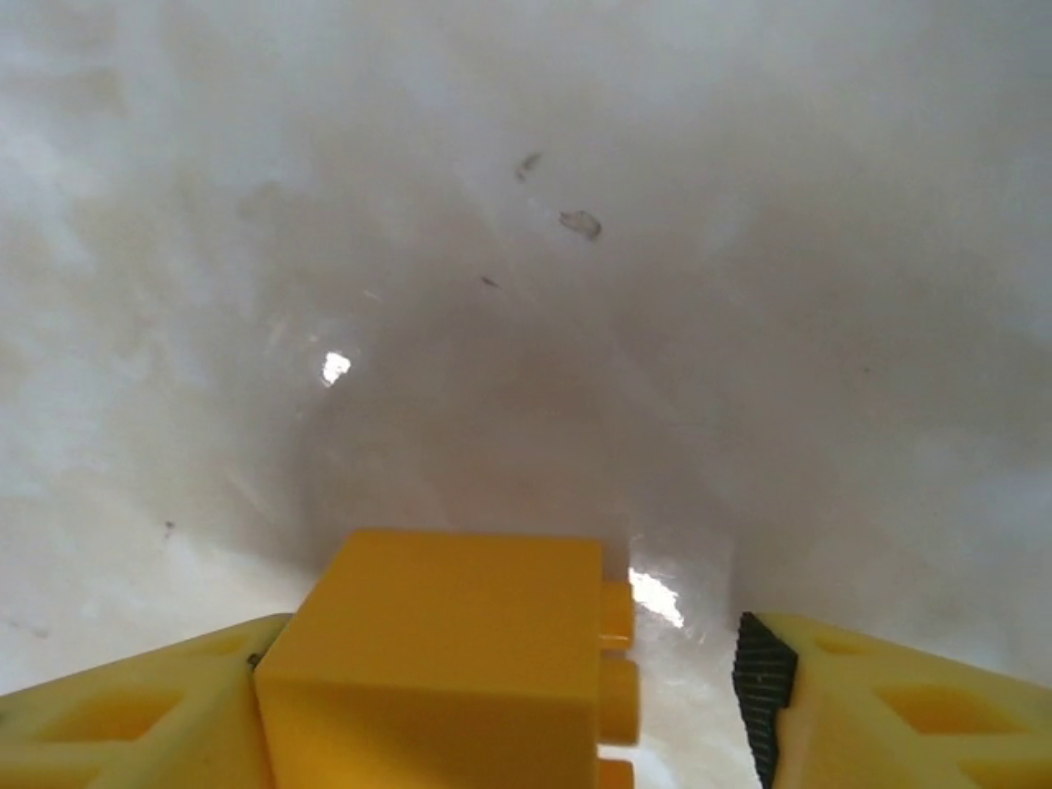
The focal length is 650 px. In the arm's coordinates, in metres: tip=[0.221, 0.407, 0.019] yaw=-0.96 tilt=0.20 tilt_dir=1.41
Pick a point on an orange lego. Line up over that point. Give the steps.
Orange lego: pixel (444, 664)
Where the gripper would land: (530, 645)
Offset right in the image ~ -0.007 m
Offset up in the image ~ 0.011 m, ignoring height (the point only appears below the landing spot because of the viewpoint)
Image right, in the arm's axes = (cos(yaw), sin(yaw)) = (cos(-0.96), sin(-0.96)) = (0.574, -0.819)
Image up, in the arm's axes = (-sin(yaw), cos(yaw)) = (0.819, 0.574)
Move = offset right * image right + offset up * image up = -0.007 * (0.574, -0.819) + 0.011 * (0.819, 0.574) = (0.005, 0.012) m
Goal = tip + move = (0.221, 0.407) + (0.005, 0.012) = (0.226, 0.419) m
Length of the move = sqrt(0.005**2 + 0.012**2) = 0.013 m
Already lined up (within 0.02 m)? 0.013 < 0.02, so yes
